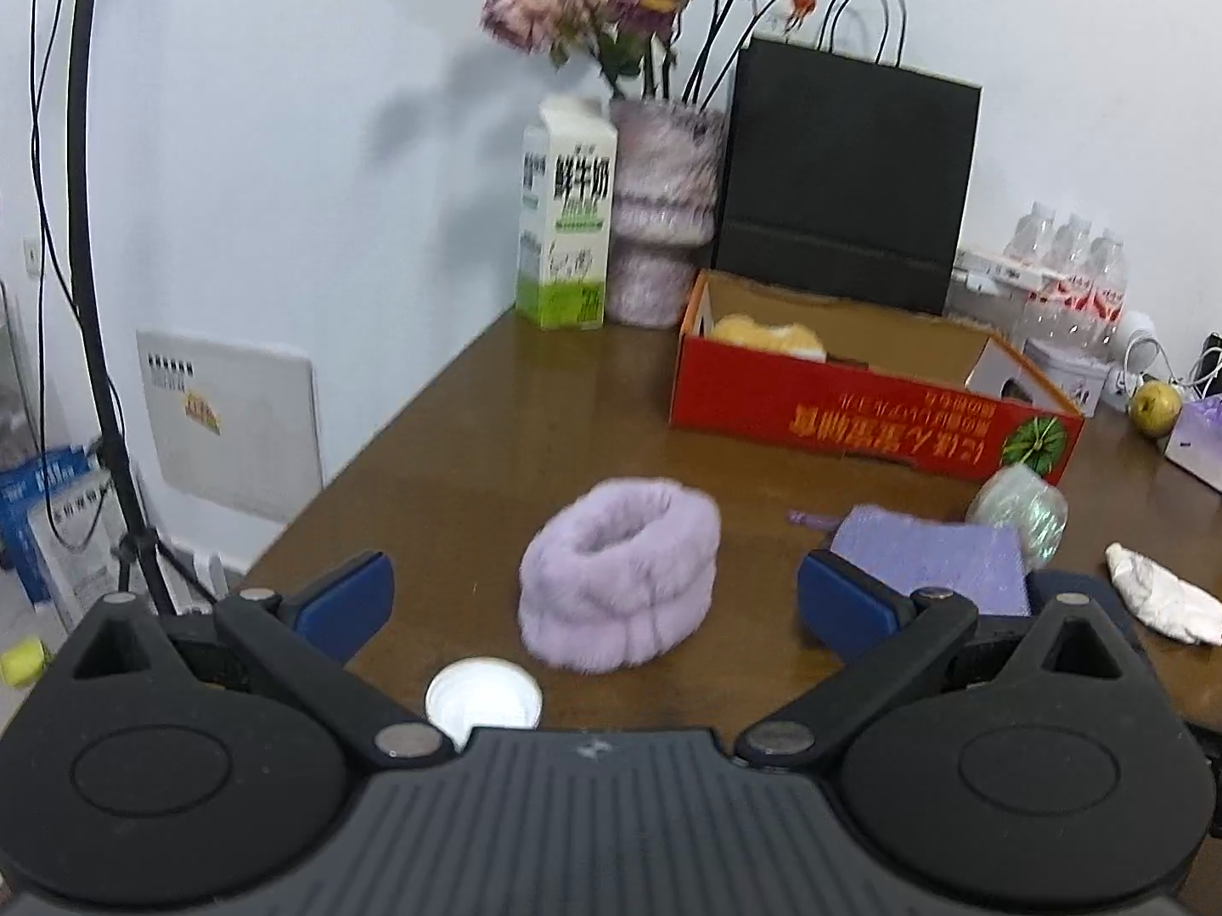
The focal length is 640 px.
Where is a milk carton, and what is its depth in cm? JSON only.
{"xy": [568, 149], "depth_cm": 56.7}
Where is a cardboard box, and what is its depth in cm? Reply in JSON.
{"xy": [937, 395], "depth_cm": 40.0}
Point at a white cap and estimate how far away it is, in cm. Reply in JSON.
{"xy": [470, 694], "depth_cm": 20.7}
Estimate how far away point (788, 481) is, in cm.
40.1
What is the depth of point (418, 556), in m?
0.300
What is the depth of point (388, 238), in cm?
80.5
